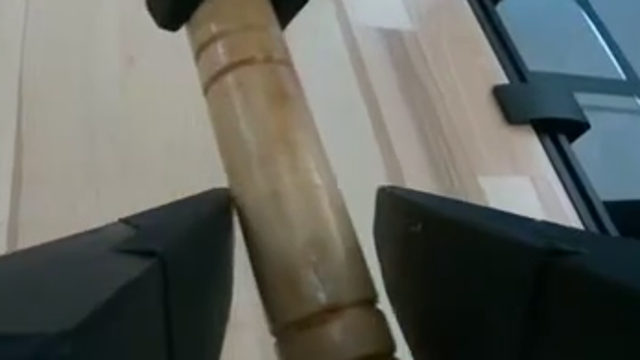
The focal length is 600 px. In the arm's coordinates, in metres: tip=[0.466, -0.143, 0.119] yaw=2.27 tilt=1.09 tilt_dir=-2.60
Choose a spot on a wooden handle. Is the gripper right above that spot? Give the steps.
Wooden handle: at (329, 327)
Where the gripper would land: (308, 217)
Gap right in the picture ~ -0.003 m
Gap up in the picture ~ -0.026 m
Picture right, in the arm's axes = (cos(yaw), sin(yaw)) = (cos(2.27), sin(2.27)) = (-0.644, 0.765)
Picture up, in the arm's axes = (-sin(yaw), cos(yaw)) = (-0.765, -0.644)
Move = gap right * picture right + gap up * picture up = -0.003 * (-0.644, 0.765) + (-0.026) * (-0.765, -0.644) = (0.022, 0.014) m
Target = tip + move = (0.466, -0.143) + (0.022, 0.014) = (0.488, -0.129) m
Distance to move = sqrt(0.022**2 + 0.014**2) = 0.026 m
Lined up (within 0.02 m)? 0.026 >= 0.02, so no
